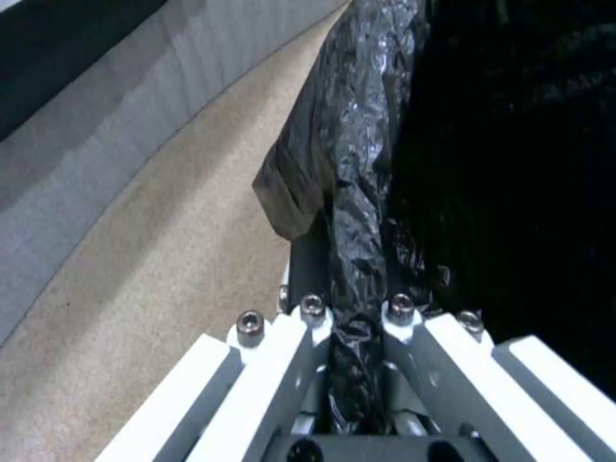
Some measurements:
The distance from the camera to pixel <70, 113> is 0.388 m.
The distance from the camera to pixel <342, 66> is 0.118 m.
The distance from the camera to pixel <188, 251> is 0.460 m.
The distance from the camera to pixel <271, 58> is 0.626 m.
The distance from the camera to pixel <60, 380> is 0.389 m.
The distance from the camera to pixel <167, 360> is 0.399 m.
